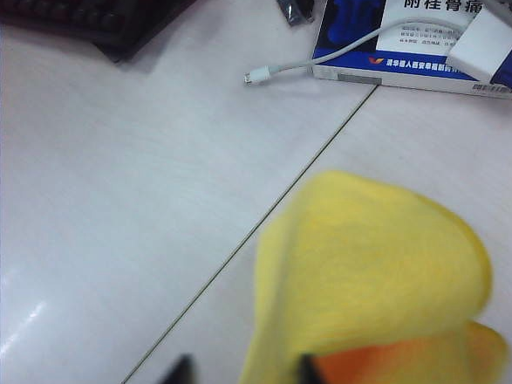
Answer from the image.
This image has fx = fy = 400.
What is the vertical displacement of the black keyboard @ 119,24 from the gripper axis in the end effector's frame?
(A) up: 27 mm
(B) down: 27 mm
(A)
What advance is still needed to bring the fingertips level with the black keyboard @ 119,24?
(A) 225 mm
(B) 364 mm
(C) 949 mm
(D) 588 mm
(B)
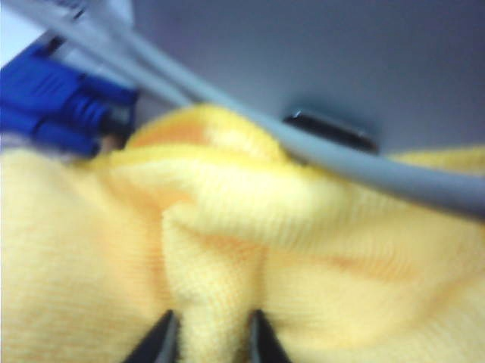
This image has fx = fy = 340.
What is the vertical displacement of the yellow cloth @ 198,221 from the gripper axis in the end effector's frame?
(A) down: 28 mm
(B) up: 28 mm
(B)
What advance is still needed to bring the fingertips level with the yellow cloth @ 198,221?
6 mm.
